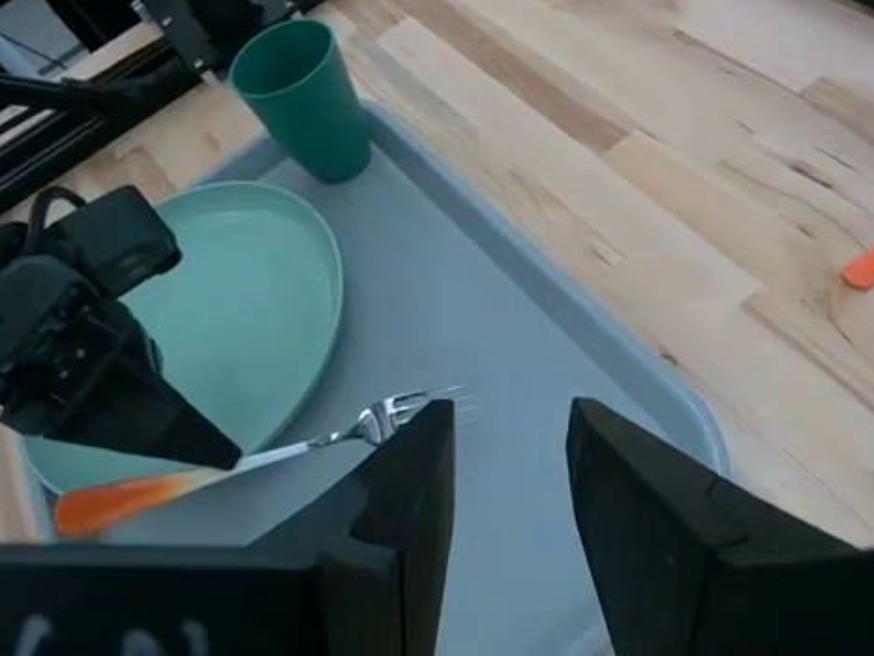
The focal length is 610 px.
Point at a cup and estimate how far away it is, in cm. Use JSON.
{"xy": [308, 120], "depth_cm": 42.7}
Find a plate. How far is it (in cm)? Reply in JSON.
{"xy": [237, 315], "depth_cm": 44.7}
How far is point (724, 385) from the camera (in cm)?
33.7
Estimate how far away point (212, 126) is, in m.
0.579
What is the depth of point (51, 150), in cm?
60.1
